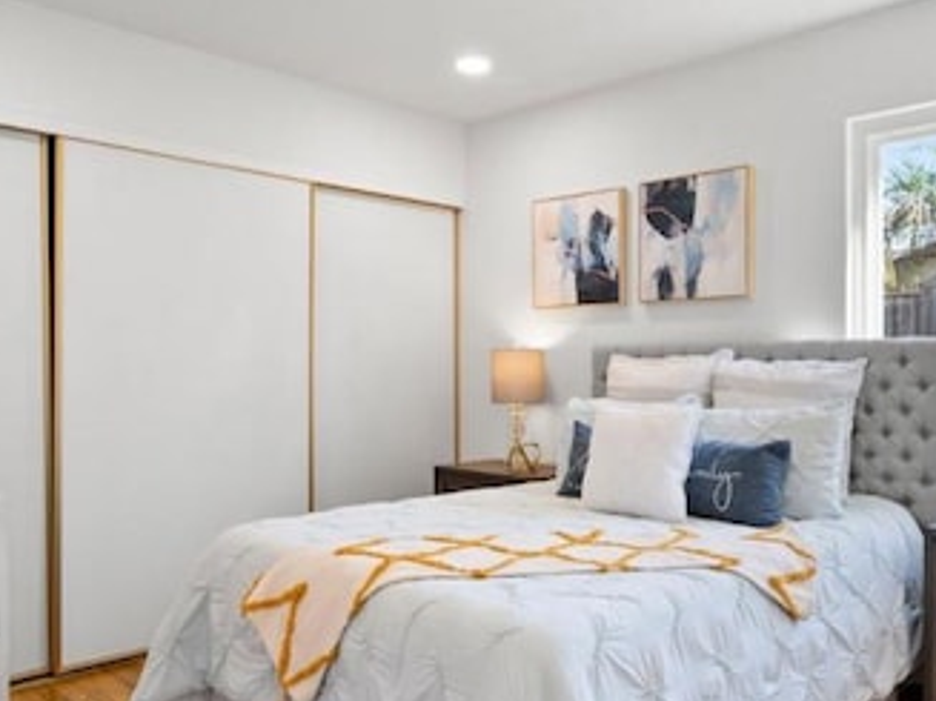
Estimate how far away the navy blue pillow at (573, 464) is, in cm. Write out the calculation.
Edge pixels: (584, 420), (567, 497)
Real span ≈ 29.9 cm
Span in the image = √((584 - 567)² + (497 - 420)²) = 79 px
Focal length ≈ 880 px
Depth = focal length × real span / span in the image = 880 × 29.9 / 79 = 333.1 cm
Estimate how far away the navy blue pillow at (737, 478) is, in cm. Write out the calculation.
Edge pixels: (685, 483), (786, 483)
Real span ≈ 32.2 cm
Span in the image = 786 - 685 = 101 px
Depth = focal length × real span / span in the image = 880 × 32.2 / 101 = 280.6 cm
